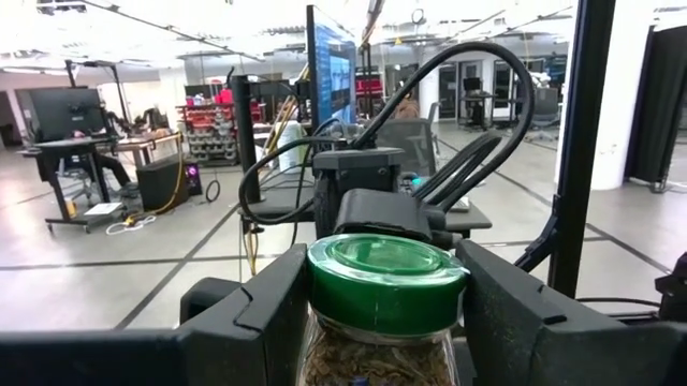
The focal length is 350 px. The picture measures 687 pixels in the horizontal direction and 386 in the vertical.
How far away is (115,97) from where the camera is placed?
16.567 feet

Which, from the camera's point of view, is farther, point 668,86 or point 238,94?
point 668,86

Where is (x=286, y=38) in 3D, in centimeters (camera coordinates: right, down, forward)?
(-91.9, -240.9, 526.9)

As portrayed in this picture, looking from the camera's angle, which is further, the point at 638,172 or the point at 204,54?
the point at 204,54

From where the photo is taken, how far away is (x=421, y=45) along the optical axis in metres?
5.337

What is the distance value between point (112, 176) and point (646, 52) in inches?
255.94

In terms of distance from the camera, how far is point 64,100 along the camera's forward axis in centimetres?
361.3

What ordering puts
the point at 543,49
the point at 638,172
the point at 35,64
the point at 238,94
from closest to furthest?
the point at 238,94
the point at 638,172
the point at 35,64
the point at 543,49

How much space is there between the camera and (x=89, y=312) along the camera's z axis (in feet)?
8.036

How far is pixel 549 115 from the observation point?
6.381 m

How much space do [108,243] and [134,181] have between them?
1341mm

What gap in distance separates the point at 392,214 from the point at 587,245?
3386 millimetres

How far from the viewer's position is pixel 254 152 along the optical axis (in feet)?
3.627

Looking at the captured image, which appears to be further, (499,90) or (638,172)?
(499,90)

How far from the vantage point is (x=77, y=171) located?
13.405ft

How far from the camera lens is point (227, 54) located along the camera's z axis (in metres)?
5.443

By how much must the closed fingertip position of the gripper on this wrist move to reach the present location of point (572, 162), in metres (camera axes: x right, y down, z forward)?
(0.334, -0.071, 0.415)

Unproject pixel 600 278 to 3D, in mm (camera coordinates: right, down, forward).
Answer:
(1792, 579, 2428)

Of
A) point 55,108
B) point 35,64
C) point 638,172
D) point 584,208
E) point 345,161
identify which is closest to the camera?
point 345,161

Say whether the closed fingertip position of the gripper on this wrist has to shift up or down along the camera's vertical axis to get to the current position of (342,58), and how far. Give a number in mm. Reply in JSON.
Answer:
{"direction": "up", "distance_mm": 440}

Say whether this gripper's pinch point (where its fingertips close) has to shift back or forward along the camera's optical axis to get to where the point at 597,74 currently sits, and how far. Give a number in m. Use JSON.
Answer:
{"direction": "forward", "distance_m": 0.374}

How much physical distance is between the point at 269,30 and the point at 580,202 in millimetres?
5432

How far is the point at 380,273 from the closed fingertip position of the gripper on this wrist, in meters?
0.022

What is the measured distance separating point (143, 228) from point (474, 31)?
17.893ft

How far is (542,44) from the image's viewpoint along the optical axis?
18.830 feet

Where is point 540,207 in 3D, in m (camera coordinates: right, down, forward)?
(2.097, 0.121, 3.738)

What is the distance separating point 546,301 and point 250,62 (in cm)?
608.3
